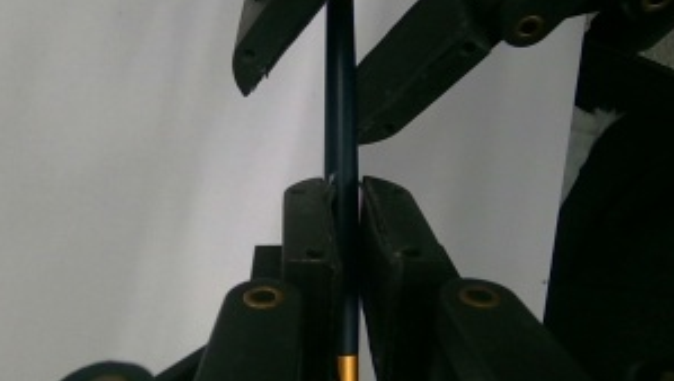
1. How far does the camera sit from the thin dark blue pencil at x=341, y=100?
The depth is 9.0 centimeters.
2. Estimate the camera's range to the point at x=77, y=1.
Approximately 19.0 centimeters.
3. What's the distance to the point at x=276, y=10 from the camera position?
Roughly 8.2 centimeters from the viewpoint.
